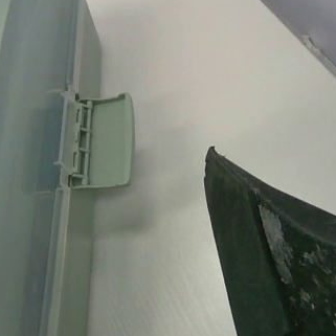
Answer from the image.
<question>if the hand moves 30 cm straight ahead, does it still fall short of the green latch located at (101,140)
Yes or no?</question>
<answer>No</answer>
